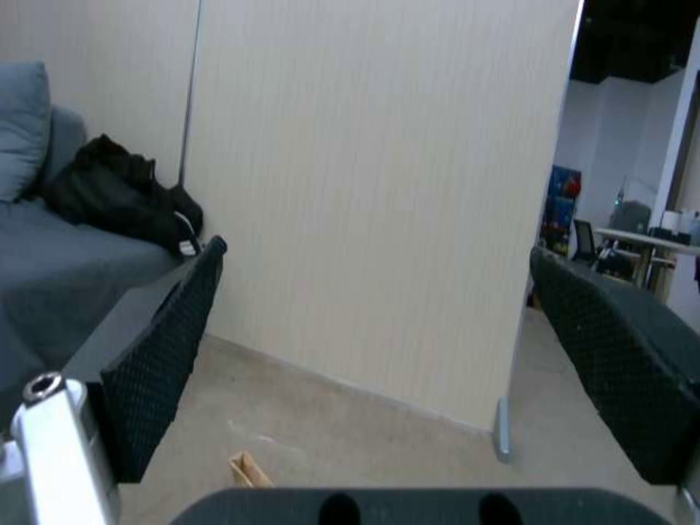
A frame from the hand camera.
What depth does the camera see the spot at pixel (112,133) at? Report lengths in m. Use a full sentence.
In camera coordinates, the spot at pixel (112,133) has a depth of 1.400 m.
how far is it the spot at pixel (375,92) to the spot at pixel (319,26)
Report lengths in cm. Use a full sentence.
The spot at pixel (319,26) lies at a distance from the spot at pixel (375,92) of about 26.6 cm.
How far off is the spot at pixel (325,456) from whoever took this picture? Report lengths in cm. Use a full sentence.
Measured from the camera, the spot at pixel (325,456) is 97.4 cm away.
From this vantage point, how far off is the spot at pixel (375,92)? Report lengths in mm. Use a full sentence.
From the lens, the spot at pixel (375,92) is about 1244 mm away.
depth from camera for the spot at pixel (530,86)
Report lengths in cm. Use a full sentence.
Seen from the camera, the spot at pixel (530,86) lies at a depth of 116.9 cm.
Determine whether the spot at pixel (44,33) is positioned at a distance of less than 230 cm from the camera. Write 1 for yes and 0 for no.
1
